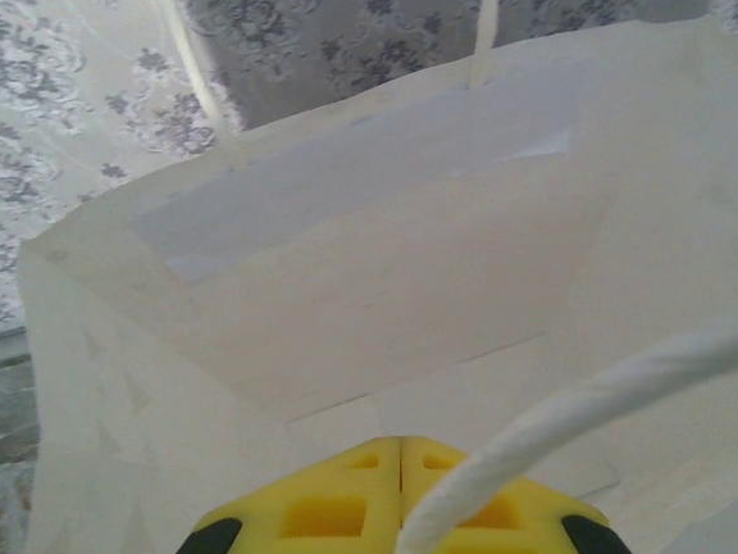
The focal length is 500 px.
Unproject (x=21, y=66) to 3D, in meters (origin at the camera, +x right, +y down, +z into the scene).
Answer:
(-0.164, -0.099, 0.241)

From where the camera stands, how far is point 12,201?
31.6 centimetres

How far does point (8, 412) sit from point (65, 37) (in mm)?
316

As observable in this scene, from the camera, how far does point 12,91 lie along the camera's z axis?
9.90 inches

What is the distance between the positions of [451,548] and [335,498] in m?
0.020

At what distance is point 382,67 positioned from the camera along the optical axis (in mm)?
283

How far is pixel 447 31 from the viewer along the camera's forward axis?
0.888ft

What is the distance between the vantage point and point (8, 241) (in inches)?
13.64

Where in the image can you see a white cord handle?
(590, 404)

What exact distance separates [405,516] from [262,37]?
0.816 feet

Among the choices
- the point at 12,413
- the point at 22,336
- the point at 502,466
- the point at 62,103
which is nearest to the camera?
the point at 502,466

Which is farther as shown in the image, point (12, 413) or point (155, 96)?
point (12, 413)

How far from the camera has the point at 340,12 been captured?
249 mm

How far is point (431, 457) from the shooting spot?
80mm

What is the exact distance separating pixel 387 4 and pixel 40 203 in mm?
245

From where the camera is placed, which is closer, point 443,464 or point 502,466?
point 502,466

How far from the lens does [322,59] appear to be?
27.1 centimetres

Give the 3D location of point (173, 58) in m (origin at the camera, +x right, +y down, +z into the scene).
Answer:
(-0.097, -0.109, 0.253)
